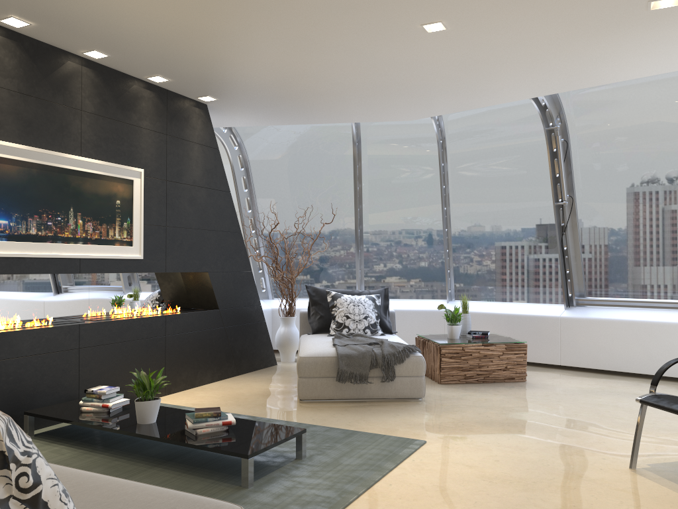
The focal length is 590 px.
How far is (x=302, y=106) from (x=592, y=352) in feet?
13.9

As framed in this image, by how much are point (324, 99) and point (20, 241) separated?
10.2 ft

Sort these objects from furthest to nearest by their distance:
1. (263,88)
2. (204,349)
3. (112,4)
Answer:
(204,349)
(263,88)
(112,4)

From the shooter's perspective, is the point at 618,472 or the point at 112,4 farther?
the point at 112,4

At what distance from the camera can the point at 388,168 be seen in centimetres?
803

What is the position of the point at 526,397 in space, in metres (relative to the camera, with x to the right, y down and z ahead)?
(1.73, 1.33, 5.44)

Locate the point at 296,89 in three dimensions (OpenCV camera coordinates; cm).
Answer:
(-41, -157, 558)

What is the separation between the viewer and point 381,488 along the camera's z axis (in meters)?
3.22

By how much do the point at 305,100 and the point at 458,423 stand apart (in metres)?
3.43

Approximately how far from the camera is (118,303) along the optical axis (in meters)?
5.51

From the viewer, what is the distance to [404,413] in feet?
15.9

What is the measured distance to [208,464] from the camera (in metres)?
3.57

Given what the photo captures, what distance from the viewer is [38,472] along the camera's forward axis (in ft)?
4.96

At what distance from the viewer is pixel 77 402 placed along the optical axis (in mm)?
4421

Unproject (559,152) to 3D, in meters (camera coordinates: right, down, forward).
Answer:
(2.50, -1.16, 6.65)

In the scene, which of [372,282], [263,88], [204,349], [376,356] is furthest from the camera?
[372,282]

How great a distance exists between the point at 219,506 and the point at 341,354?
3.31m

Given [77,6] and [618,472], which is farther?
[77,6]

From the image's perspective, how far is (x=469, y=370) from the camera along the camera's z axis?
20.1 ft

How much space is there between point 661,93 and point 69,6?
555cm

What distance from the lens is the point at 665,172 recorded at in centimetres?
633

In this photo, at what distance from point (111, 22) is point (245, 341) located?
3718mm

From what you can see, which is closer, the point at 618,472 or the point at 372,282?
the point at 618,472
